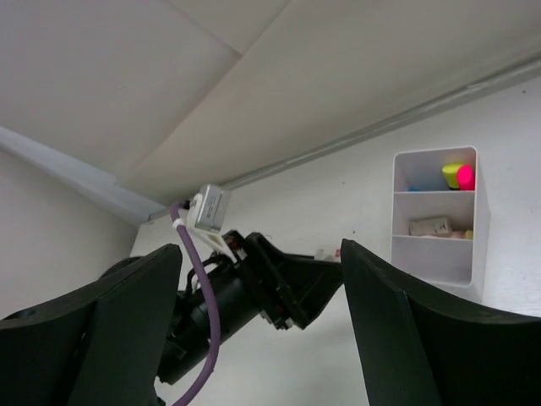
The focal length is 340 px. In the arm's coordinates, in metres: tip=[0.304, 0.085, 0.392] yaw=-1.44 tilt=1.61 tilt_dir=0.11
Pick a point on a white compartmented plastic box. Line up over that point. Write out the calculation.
White compartmented plastic box: pixel (450, 264)
Spot straight below the gripper: (454, 402)
Error right in the image ~ 0.052 m
Error up in the image ~ 0.150 m
Image right, in the arm's axes = (cos(yaw), sin(yaw)) = (cos(-1.44), sin(-1.44)) = (0.130, -0.991)
Image up, in the arm's axes = (-sin(yaw), cos(yaw)) = (0.991, 0.130)
Move = error right * image right + error up * image up = 0.052 * (0.130, -0.991) + 0.150 * (0.991, 0.130) = (0.155, -0.032) m
New position = tip + move = (0.304, 0.085) + (0.155, -0.032) = (0.459, 0.053) m
Distance to move = sqrt(0.155**2 + (-0.032)**2) = 0.158 m
Lined up to begin with (within 0.02 m)? 0.158 >= 0.02, so no
